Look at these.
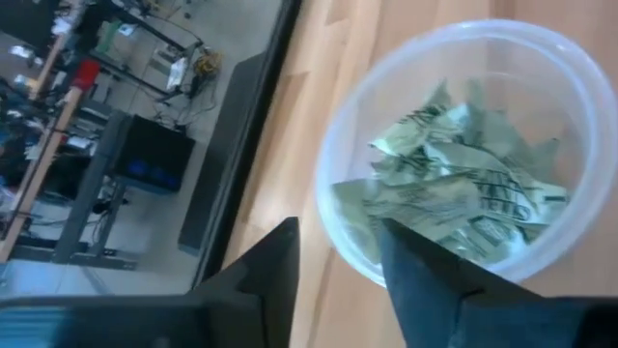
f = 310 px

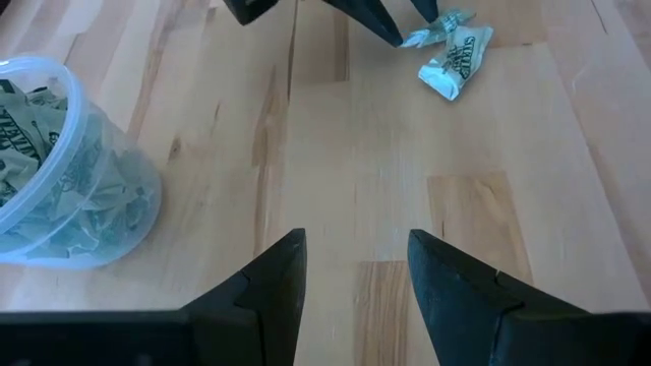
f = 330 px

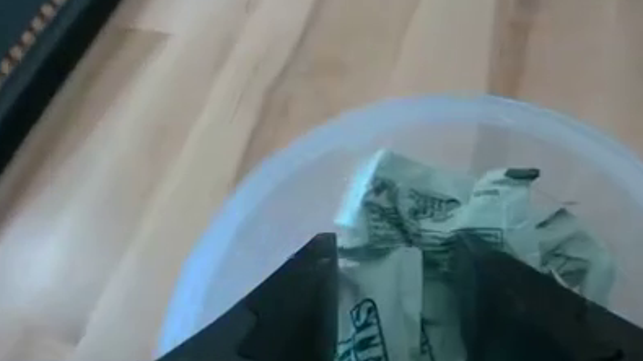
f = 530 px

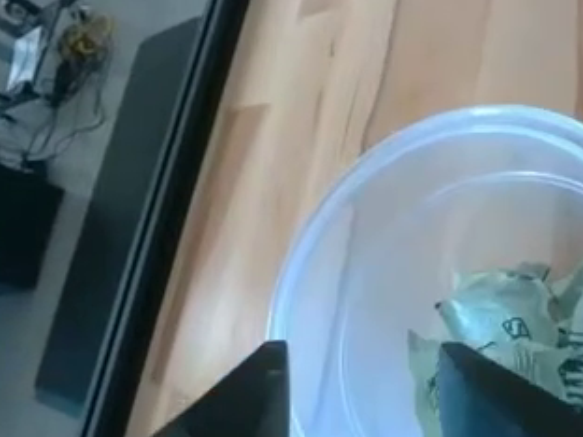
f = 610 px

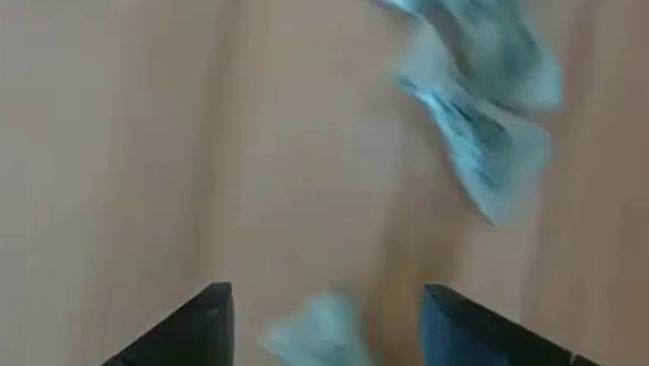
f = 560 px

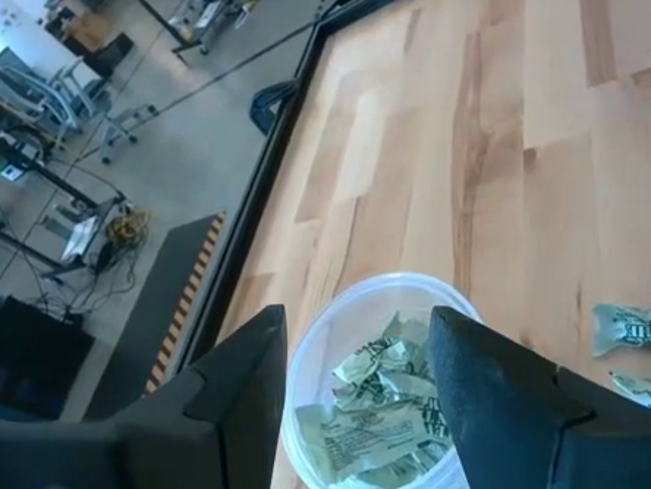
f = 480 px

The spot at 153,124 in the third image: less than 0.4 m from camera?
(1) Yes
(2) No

1

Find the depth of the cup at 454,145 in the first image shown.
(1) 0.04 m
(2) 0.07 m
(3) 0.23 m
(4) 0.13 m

4

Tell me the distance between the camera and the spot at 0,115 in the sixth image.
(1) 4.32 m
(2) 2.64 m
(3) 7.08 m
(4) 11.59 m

2

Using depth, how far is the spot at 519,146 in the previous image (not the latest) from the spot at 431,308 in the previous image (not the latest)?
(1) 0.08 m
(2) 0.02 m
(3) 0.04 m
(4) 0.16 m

1

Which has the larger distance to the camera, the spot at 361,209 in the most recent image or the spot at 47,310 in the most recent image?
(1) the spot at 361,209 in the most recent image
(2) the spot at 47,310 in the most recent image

2

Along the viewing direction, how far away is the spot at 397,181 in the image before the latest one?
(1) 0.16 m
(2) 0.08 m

1

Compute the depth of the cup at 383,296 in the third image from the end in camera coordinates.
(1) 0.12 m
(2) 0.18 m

2

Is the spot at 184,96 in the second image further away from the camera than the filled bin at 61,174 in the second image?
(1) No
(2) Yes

2

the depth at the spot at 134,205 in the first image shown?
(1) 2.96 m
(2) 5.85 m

1

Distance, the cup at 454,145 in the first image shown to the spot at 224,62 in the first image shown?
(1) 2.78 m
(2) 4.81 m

1

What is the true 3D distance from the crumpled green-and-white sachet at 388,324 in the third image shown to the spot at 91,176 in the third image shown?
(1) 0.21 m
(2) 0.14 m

1

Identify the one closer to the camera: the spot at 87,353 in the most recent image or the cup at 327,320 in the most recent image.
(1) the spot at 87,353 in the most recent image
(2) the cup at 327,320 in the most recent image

2

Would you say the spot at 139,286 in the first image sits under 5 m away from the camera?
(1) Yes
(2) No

1

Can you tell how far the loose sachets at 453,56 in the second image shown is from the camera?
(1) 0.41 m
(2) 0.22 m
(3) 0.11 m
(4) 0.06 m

2

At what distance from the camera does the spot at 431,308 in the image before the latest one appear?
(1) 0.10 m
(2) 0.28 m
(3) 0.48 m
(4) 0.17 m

1

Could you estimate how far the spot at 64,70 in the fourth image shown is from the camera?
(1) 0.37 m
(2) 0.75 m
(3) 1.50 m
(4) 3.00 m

4

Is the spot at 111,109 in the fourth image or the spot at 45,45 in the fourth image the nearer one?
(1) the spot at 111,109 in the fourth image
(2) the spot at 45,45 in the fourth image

1

